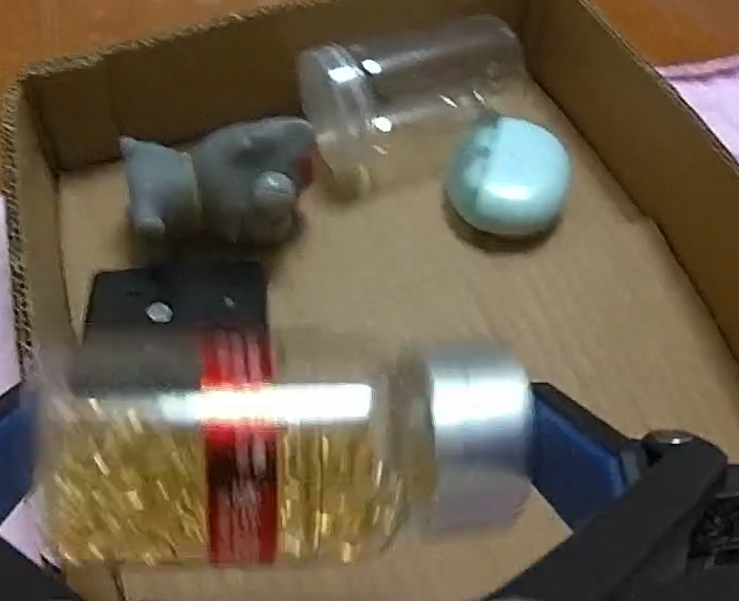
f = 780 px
the cardboard box seen at (716, 173) → the grey toy seen at (213, 184) length: 18.6 cm
the teal case seen at (512, 184) → the surface at (485, 567) length: 14.8 cm
the surface at (342, 492) → the surface at (655, 309) length: 21.3 cm
the surface at (449, 99) → the surface at (236, 542) length: 24.8 cm
